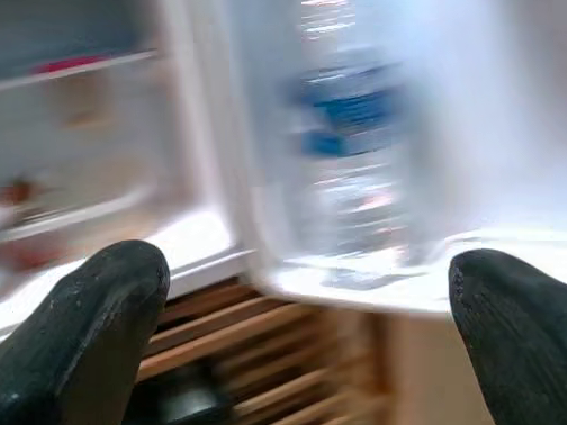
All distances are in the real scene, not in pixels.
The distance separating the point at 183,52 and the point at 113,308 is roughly 0.386 meters.
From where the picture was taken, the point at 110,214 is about 0.488 meters away.
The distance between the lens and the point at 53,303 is 0.068 meters.
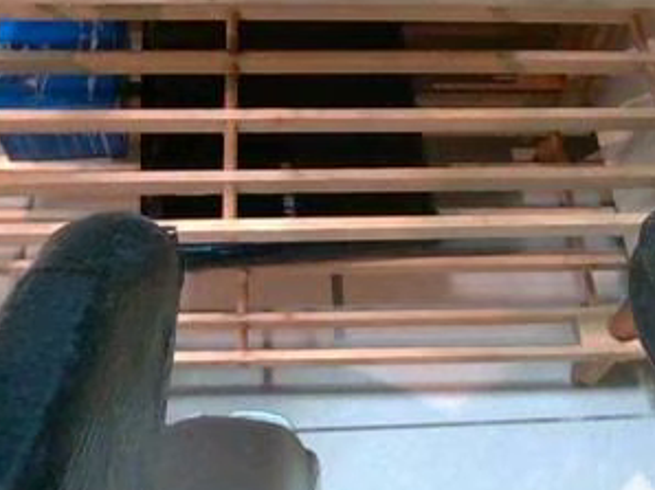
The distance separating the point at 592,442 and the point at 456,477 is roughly 0.121 meters.
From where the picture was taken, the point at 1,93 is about 0.649 meters away.
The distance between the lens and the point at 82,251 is 0.081 meters.
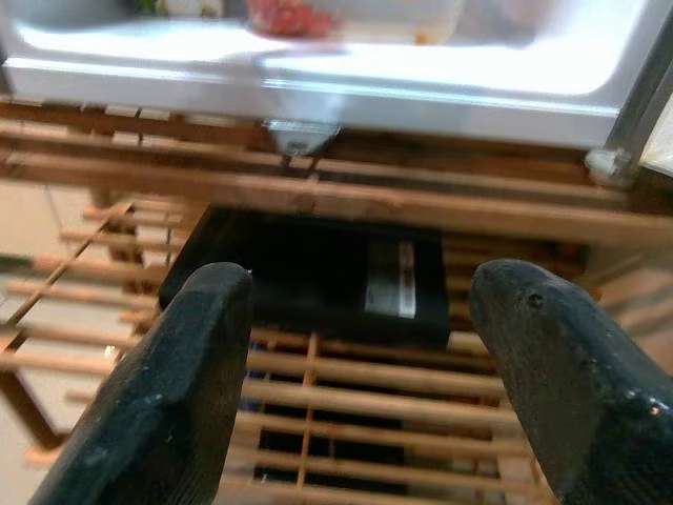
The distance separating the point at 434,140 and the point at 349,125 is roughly 0.056 meters.
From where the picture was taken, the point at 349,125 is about 0.267 meters away.
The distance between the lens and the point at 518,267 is 0.086 meters.
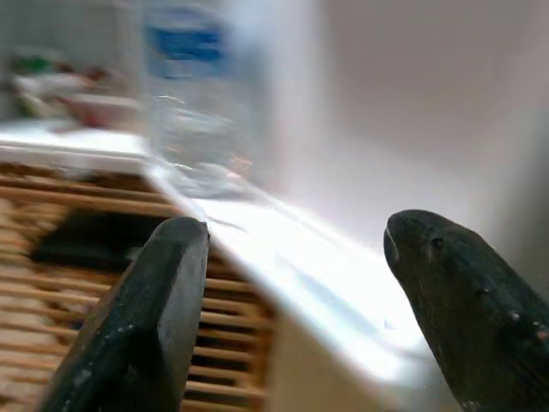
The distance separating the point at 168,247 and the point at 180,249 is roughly 0.003 meters.
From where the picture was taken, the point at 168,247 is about 0.074 meters away.
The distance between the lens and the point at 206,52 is 0.250 meters.
